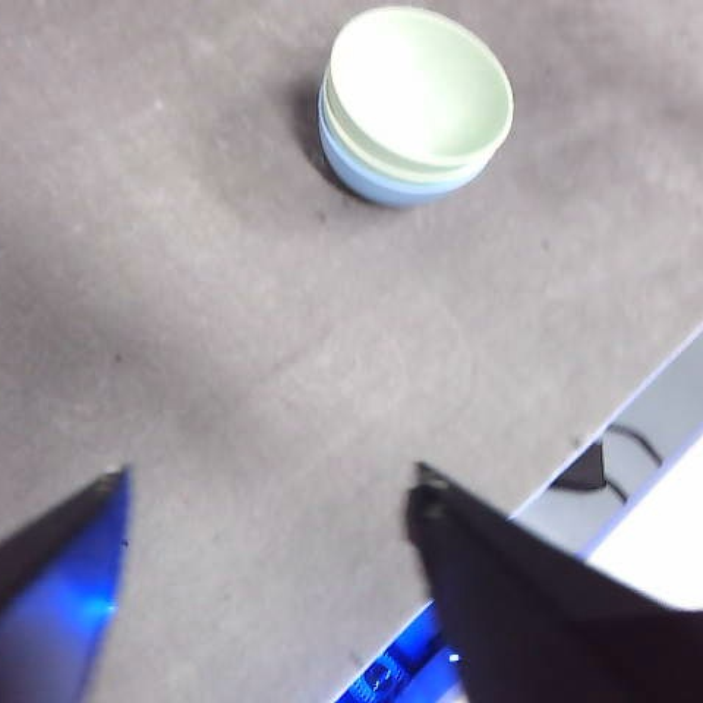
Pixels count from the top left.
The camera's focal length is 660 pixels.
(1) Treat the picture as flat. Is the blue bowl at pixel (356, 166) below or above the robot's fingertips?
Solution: above
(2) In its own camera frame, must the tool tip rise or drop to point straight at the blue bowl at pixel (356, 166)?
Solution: up
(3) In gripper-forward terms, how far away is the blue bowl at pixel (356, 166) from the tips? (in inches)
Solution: around 15.3 inches
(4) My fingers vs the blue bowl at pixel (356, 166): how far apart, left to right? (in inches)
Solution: right 2.5 inches
